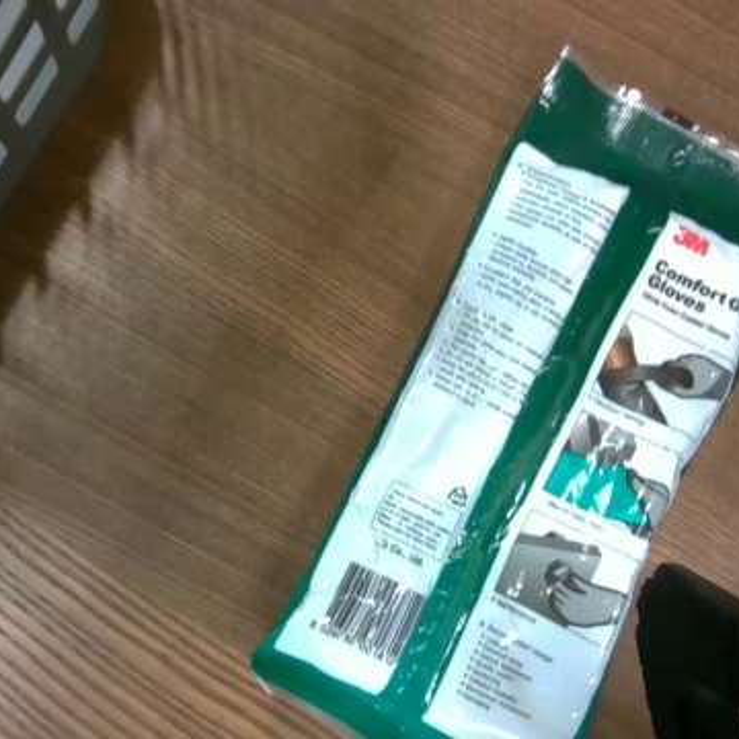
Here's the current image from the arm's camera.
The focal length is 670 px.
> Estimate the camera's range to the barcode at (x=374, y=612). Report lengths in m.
0.268
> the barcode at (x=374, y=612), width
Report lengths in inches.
1.3
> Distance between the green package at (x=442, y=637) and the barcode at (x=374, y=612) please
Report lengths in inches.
1.2
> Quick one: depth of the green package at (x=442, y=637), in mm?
270
